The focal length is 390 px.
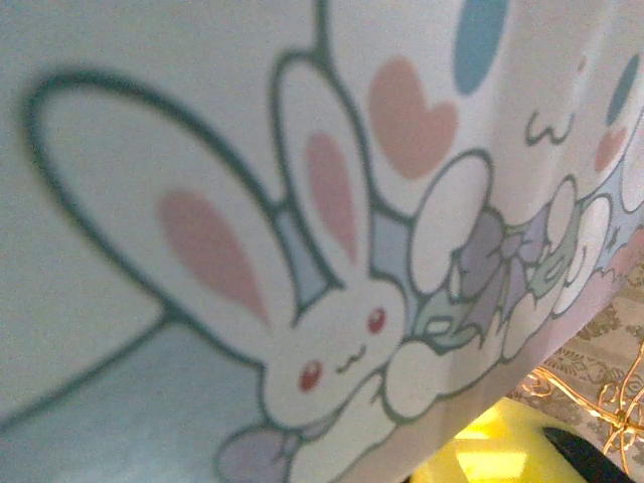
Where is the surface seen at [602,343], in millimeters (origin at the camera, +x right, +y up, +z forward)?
(368, -135, 516)

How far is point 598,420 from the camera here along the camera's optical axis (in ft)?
1.614

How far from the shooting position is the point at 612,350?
1.672 ft

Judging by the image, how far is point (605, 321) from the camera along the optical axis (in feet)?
1.701

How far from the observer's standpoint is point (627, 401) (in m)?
0.474

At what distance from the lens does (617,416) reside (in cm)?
46.0

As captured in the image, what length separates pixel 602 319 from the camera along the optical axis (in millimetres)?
520

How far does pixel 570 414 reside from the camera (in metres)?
0.514

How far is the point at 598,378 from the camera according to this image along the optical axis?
512 millimetres

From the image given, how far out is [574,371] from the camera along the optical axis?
0.524 meters
